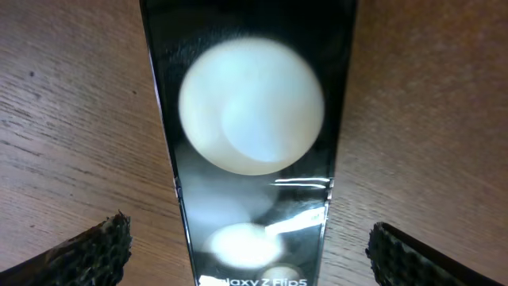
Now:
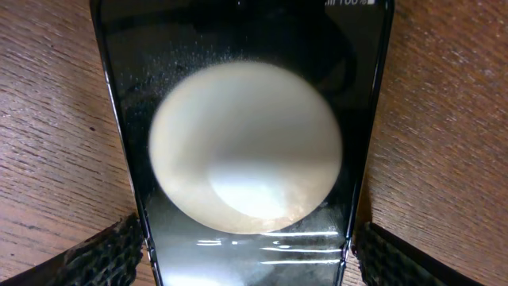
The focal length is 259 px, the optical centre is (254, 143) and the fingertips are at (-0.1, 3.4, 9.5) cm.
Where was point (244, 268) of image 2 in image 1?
[249, 204]
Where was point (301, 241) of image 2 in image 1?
[294, 181]
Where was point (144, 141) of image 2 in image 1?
[175, 101]
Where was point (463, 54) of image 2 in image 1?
[419, 31]
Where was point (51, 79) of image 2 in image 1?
[105, 53]
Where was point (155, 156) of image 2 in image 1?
[183, 112]
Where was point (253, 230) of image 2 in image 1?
[257, 172]
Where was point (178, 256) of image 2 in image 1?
[199, 192]
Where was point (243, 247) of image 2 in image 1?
[250, 185]
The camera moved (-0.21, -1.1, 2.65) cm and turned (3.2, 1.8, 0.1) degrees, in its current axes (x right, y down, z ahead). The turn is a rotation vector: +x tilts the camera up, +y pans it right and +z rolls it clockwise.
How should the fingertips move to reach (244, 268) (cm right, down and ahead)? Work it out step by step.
In image 1: (249, 204)
Lens distortion: small
Corrected for the turn = (249, 204) rotated by (-3.2, -1.8, -0.1) degrees = (241, 220)
Parallax in y = 220 - 268 = -48 px
Pixels from centre = 220 - 143 = 77 px
Depth = (focal length · move down - pixels from centre · move ahead) / parallax = (259 · (-1.1) - 77 · 2.65) / (-48) = (-284.9 - 204.05) / (-48) = -488.95 / (-48) = 10.2 cm
Right of the camera = (x - centre x) · depth / focal length = (244 - 254) · 10.2 / 259 = -0.4 cm
Down from the camera = (y - centre y) · depth / focal length = (268 - 143) · 10.2 / 259 = 4.9 cm
From the fingertips = (right, down, depth) - fingertips = (-0.4, 4.9, 10.2) - (-0.1, 3.4, 9.5) = (-0.3, 1.5, 0.7) cm
If I closed now, would that point be between the fingertips? maybe
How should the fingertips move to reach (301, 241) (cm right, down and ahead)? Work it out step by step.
In image 1: (294, 181)
Lens distortion: small
Corrected for the turn = (294, 181) rotated by (-3.2, -1.8, -0.1) degrees = (286, 196)
Parallax in y = 196 - 241 = -45 px
Pixels from centre = 196 - 143 = 53 px
Depth = (focal length · move down - pixels from centre · move ahead) / parallax = (259 · (-1.1) - 53 · 2.65) / (-45) = (-284.9 - 140.45) / (-45) = -425.35 / (-45) = 9.5 cm
Right of the camera = (x - centre x) · depth / focal length = (301 - 254) · 9.5 / 259 = 1.7 cm
Down from the camera = (y - centre y) · depth / focal length = (241 - 143) · 9.5 / 259 = 3.6 cm
From the fingertips = (right, down, depth) - fingertips = (1.7, 3.6, 9.5) - (-0.1, 3.4, 9.5) = (1.8, 0.2, 0.0) cm
If I closed now, would that point be between the fingertips? yes
